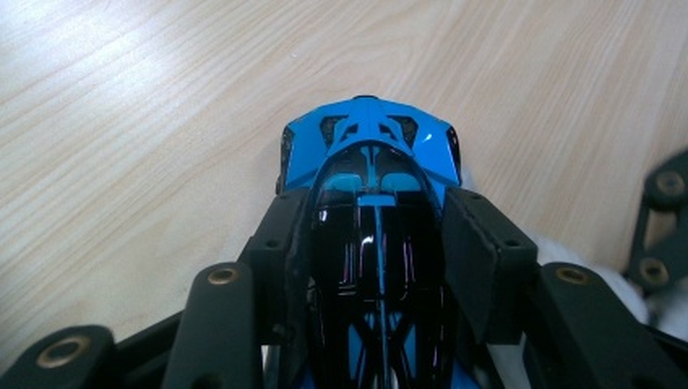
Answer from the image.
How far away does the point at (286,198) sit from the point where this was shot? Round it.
It's about 0.09 m away.
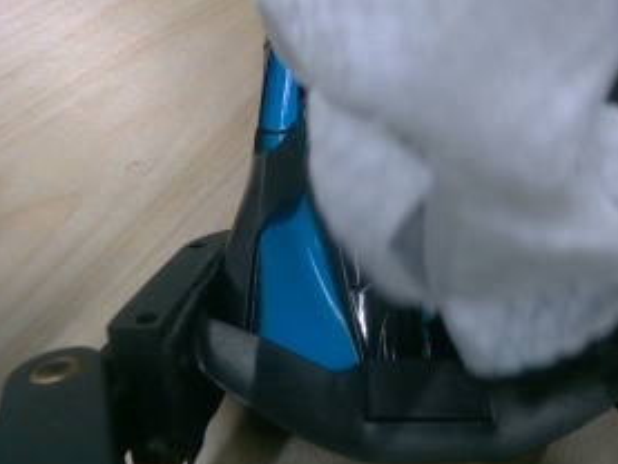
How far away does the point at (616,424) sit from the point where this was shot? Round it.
It's about 0.09 m away.
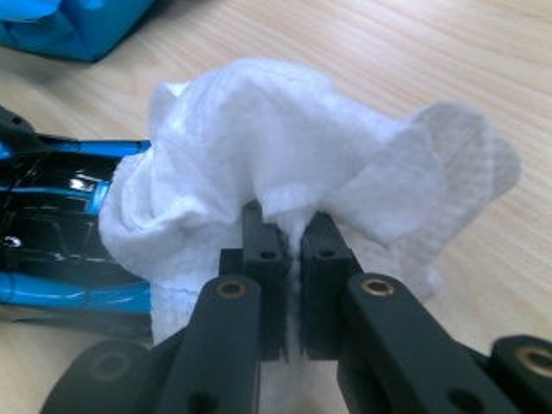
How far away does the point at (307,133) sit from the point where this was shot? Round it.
It's about 0.09 m away.
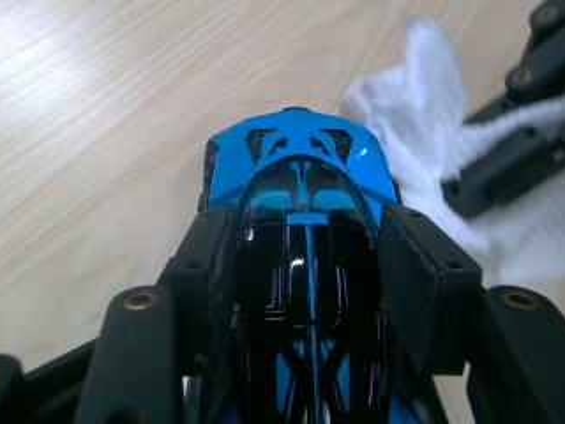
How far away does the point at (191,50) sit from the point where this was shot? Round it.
It's about 0.19 m away.
